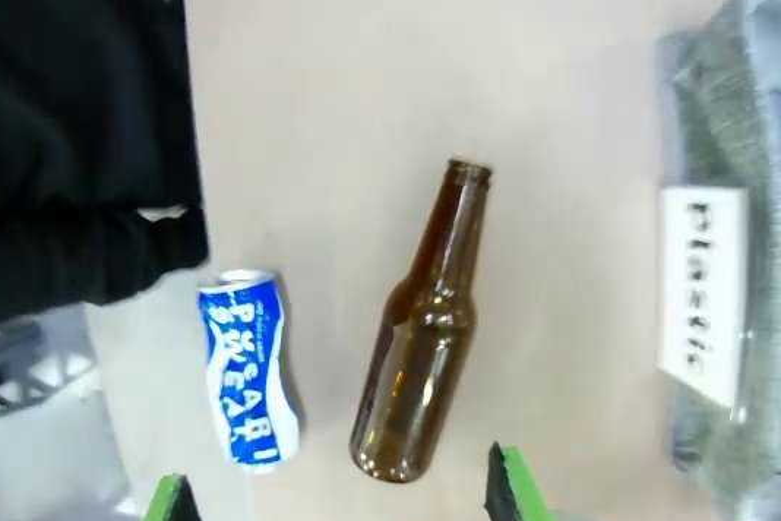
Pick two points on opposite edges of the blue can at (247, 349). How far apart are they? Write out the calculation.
Actual size ≈ 13.9 cm
Opposite edges: (237, 269), (264, 472)
Size in the image = √((264 − 237)² + (472 − 269)²) = 205 px
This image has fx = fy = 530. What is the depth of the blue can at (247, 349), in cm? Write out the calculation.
Distance = focal length × actual size / size in the image = 530 × 13.9 / 205 = 35.9 cm
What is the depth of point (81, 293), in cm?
41.5
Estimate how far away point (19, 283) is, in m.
0.36
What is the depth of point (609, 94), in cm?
25.3
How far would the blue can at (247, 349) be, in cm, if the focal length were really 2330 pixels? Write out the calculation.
Distance = focal length × actual size / size in the image = 2330 × 13.9 / 205 = 158.0 cm
